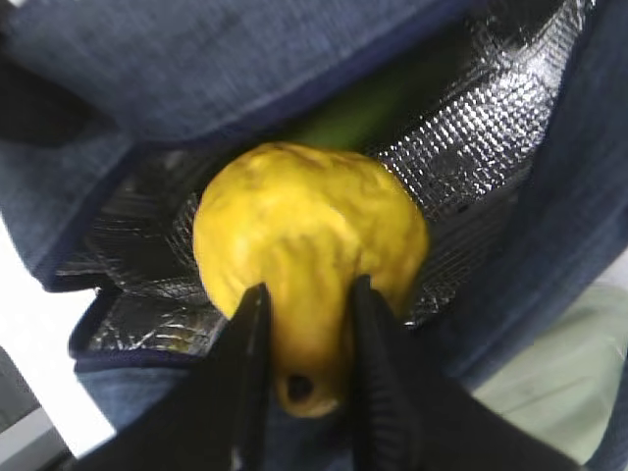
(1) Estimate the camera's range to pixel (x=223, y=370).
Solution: Seen from the camera, pixel (x=223, y=370) lies at a depth of 80 millimeters.
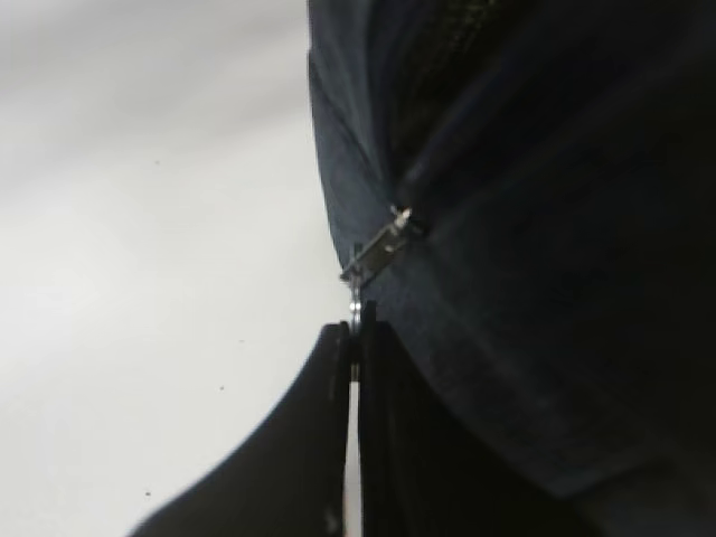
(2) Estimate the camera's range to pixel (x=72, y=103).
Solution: Seen from the camera, pixel (x=72, y=103) lies at a depth of 225 millimeters.
